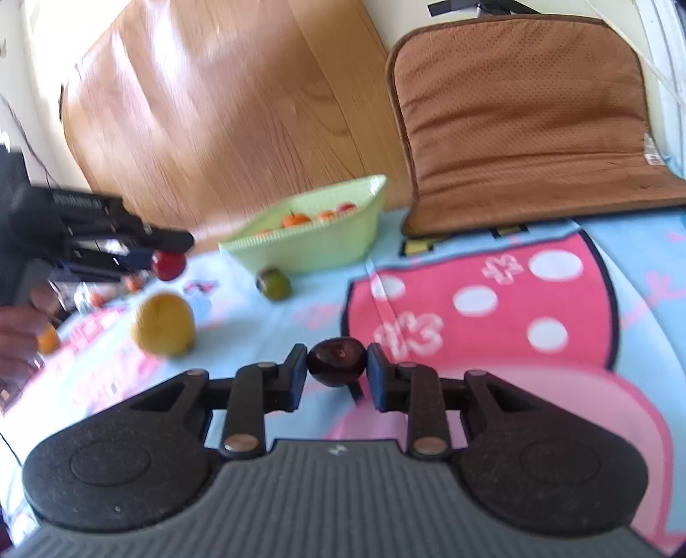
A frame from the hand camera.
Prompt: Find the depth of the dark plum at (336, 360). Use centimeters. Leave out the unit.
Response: 12.8

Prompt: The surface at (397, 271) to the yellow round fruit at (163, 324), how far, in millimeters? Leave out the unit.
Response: 202

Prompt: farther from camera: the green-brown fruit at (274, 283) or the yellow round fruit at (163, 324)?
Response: green-brown fruit

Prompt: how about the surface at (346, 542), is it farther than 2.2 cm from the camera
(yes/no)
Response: Yes

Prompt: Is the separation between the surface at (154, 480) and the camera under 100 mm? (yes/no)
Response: Yes

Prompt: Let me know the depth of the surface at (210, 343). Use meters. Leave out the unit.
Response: 0.263

